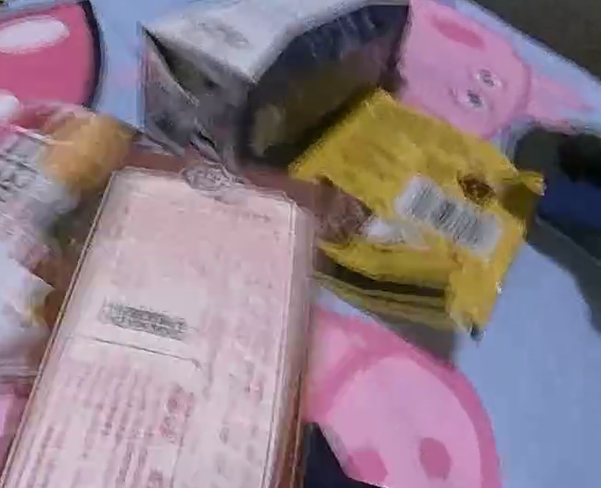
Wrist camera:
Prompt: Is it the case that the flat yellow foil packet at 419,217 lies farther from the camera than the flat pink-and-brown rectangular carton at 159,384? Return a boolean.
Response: true

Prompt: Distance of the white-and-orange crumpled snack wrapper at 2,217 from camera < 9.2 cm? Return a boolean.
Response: false

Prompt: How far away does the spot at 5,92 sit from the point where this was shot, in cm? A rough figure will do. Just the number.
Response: 21

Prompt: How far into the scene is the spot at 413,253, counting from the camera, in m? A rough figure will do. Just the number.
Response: 0.18

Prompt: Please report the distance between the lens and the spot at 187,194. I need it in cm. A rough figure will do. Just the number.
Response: 15

